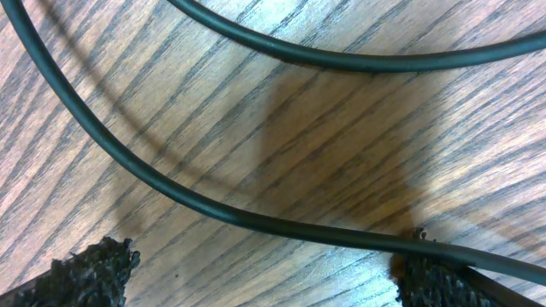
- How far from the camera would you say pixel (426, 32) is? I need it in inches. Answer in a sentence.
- From where the picture was taken, pixel (426, 32) is about 3.2 inches away.
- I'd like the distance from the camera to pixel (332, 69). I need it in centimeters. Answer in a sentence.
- From where the picture was taken, pixel (332, 69) is about 8.6 centimeters away.
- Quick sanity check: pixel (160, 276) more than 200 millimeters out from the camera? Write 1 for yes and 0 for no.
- 0
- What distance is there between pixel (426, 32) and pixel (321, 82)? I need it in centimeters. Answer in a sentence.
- Pixel (321, 82) lies at a distance from pixel (426, 32) of about 3.3 centimeters.
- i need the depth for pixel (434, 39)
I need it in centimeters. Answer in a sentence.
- Seen from the camera, pixel (434, 39) lies at a depth of 8.2 centimeters.
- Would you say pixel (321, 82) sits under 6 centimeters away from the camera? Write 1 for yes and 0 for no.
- 0
